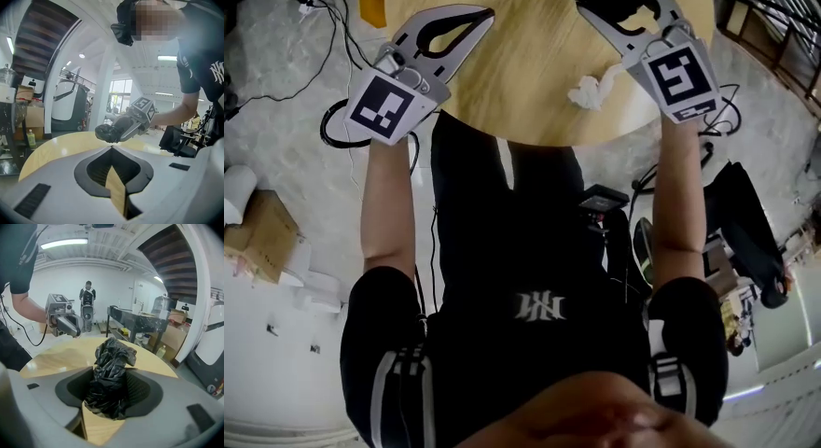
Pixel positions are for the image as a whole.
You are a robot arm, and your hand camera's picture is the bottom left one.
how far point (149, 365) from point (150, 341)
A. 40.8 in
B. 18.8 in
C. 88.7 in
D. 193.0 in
A
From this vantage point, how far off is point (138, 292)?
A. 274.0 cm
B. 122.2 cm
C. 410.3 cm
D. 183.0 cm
A
